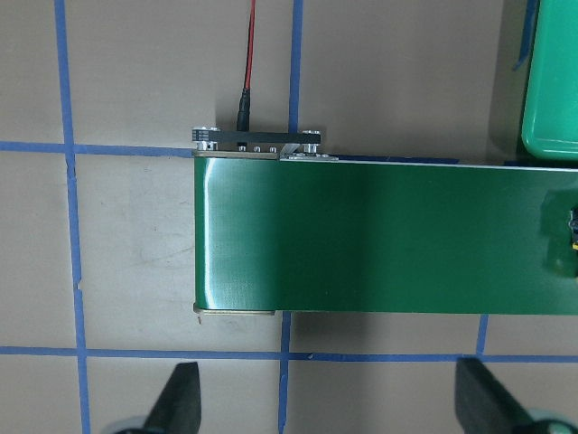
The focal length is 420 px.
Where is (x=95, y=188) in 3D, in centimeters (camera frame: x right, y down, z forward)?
(-21.6, -3.3, 46.3)

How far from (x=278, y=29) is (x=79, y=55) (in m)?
0.209

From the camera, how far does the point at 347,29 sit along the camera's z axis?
1.441 ft

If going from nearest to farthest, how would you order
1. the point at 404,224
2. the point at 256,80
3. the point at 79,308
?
the point at 404,224
the point at 256,80
the point at 79,308

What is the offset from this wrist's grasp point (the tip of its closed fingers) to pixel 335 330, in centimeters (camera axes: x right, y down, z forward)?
(4.1, 7.8, 34.8)

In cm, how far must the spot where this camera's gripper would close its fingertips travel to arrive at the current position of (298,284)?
25.5

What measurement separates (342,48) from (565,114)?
0.260m

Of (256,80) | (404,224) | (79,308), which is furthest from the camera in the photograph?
(79,308)

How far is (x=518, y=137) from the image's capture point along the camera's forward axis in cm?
46.8

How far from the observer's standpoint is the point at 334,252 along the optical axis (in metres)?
0.412

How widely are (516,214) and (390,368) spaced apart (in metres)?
0.239

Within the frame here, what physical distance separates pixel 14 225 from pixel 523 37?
0.594m

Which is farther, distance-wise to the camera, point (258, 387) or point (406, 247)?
point (258, 387)

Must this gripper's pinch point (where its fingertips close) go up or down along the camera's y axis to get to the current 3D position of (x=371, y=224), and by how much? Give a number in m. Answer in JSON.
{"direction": "up", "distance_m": 0.052}

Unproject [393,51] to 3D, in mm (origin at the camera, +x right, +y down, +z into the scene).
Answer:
(109, -177, 446)

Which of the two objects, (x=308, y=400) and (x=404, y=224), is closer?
(x=404, y=224)

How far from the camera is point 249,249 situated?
40.7cm

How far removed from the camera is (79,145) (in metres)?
0.452

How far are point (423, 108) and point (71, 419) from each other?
0.561 m

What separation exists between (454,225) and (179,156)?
29.7cm

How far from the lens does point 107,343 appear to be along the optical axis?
50.0cm

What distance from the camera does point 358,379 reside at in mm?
522

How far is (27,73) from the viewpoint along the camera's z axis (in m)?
0.435

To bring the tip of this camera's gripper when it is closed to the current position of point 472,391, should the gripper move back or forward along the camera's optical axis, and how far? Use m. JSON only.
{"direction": "back", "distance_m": 0.031}

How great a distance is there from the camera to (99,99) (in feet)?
1.455

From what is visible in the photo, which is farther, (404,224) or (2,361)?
(2,361)

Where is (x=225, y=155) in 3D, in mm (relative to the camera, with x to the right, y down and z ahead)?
(-61, -59, 390)
